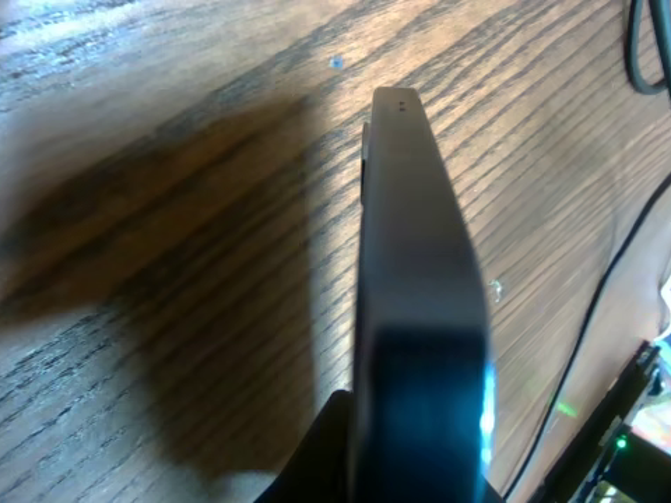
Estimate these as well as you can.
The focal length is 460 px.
How far does the camera sit from point (141, 436)?
A. 6.7 inches
B. 4.1 inches
B
Give an estimate of the distance between point (133, 133) and point (571, 206).
A. 4.8 inches
B. 2.9 inches
C. 8.1 inches
C
What is the depth value of point (133, 133)?
A. 1.6 inches
B. 0.4 inches
C. 0.8 inches
D. 3.1 inches
D
Checking: how far is point (348, 249) from point (540, 271)?
A. 2.6 inches
B. 5.5 inches
B
Need the farther of point (348, 249) and point (540, 271) from the camera.
A. point (348, 249)
B. point (540, 271)
B
Range to point (568, 254)?
A. 4.8 inches
B. 9.5 inches
C. 19.1 inches
B
